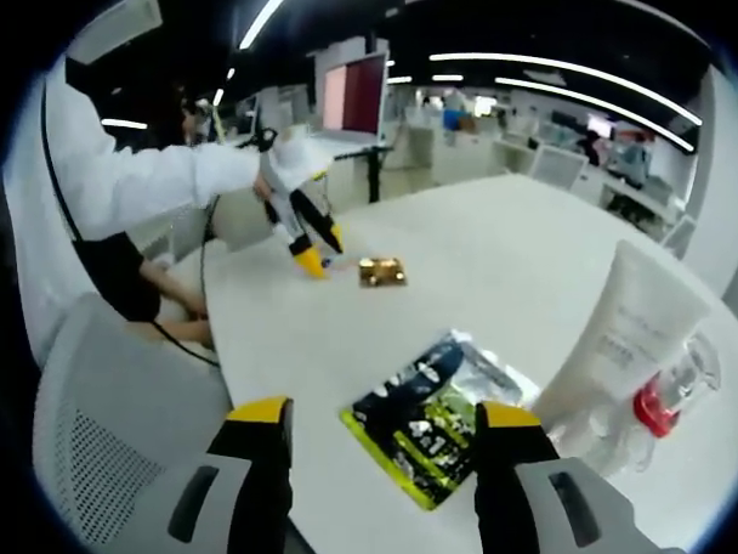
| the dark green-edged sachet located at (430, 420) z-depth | 193 millimetres |
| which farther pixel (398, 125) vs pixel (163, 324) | pixel (398, 125) |
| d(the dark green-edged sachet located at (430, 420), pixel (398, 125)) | 3961 millimetres |
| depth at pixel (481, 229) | 481 millimetres |
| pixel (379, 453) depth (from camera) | 173 millimetres |
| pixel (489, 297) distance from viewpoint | 319 millimetres |
